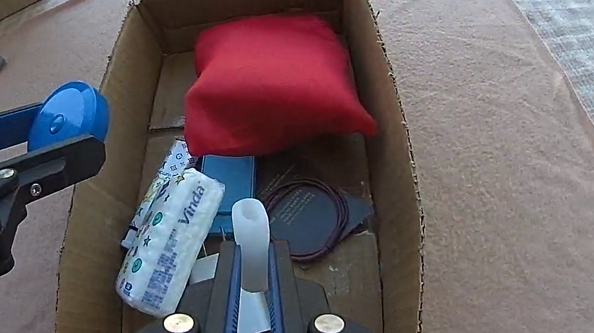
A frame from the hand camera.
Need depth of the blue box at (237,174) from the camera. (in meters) Roughly 0.230 metres.
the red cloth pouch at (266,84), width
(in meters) Roughly 0.097 metres.
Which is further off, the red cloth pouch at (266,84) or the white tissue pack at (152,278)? The red cloth pouch.
